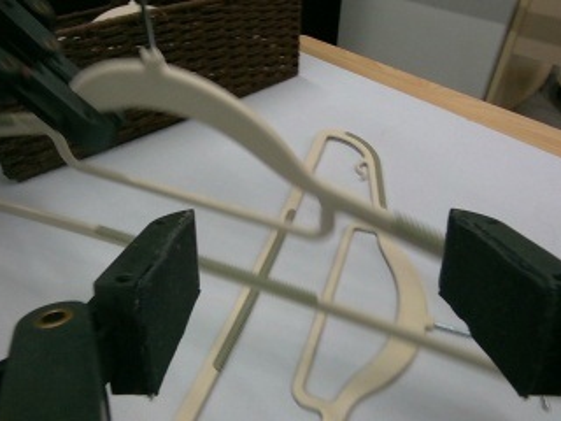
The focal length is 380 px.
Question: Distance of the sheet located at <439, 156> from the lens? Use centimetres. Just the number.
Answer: 38.7

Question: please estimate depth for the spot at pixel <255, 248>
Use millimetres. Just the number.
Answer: 307

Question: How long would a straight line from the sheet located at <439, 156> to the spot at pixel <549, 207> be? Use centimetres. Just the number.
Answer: 10.8

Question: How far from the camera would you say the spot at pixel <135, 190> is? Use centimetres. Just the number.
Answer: 36.6

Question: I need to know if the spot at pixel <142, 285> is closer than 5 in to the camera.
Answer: Yes.

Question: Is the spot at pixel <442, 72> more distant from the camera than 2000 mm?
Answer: No.

